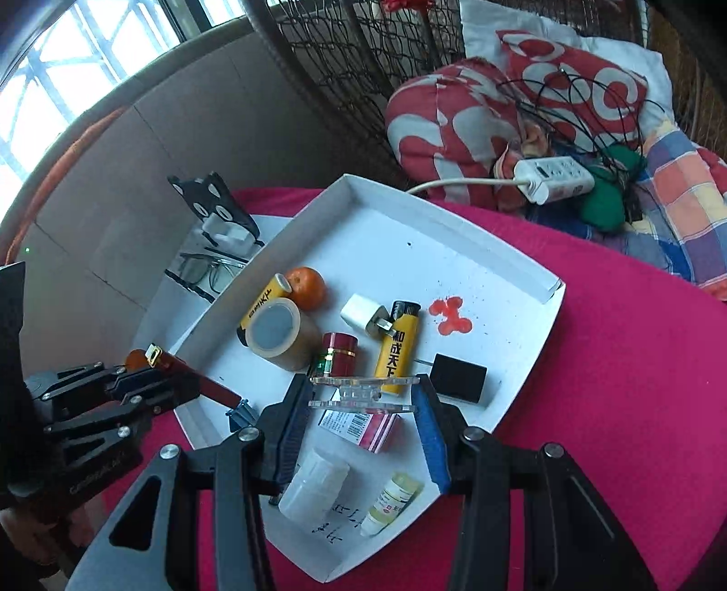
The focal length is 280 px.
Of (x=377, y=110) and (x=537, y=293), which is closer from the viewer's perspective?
(x=537, y=293)

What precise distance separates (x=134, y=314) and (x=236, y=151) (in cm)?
31.9

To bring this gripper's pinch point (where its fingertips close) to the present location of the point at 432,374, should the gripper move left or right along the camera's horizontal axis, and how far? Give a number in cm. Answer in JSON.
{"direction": "right", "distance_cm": 5.3}

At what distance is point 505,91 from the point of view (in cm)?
34.1

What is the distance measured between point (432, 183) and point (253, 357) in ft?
0.88

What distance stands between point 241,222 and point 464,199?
0.828 feet

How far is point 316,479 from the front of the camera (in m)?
0.18

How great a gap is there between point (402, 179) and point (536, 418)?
294 millimetres

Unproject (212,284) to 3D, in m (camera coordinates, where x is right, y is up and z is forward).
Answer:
(-0.181, 0.027, 0.307)

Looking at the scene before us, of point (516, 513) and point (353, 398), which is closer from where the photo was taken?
point (353, 398)

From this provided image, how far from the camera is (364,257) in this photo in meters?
0.29

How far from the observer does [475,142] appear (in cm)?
26.2

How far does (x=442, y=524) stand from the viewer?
16.7cm

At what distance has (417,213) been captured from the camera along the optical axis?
0.27m

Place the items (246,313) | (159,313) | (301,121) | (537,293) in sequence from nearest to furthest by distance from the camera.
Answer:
(537,293), (246,313), (159,313), (301,121)

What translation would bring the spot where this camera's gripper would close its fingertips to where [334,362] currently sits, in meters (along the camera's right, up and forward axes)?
(-0.023, -0.008, 0.093)

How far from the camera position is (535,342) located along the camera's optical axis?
20.4 centimetres

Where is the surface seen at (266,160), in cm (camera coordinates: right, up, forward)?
(-18.4, 28.4, 46.7)

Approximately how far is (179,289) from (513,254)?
1.336ft

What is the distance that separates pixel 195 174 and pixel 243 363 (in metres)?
0.31

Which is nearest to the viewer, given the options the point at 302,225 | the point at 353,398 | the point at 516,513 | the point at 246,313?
the point at 353,398

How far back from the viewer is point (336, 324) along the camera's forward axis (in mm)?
261

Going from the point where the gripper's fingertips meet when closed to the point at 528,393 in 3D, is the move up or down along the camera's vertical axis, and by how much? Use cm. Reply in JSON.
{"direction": "down", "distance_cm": 3.6}

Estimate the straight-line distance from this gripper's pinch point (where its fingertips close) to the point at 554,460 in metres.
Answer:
0.09

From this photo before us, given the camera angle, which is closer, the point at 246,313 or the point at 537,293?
the point at 537,293

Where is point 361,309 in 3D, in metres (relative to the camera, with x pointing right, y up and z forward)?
(0.000, -0.002, 0.230)

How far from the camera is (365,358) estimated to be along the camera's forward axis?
24.0 cm
